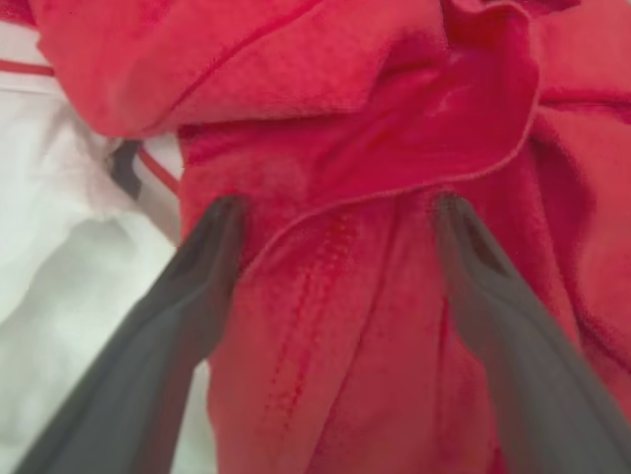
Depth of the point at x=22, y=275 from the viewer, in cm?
12.6 centimeters
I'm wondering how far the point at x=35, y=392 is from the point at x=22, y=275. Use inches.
1.1 inches
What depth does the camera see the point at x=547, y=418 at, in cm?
6.3 centimeters
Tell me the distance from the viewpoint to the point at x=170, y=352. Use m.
0.075 meters
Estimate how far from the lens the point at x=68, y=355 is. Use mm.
130 millimeters
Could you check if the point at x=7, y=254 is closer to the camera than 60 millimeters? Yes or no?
no
